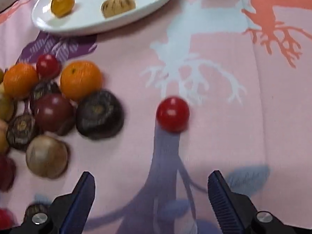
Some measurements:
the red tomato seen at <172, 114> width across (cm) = 2.9
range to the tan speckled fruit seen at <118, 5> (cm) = 23.6
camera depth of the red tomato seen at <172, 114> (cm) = 17.7
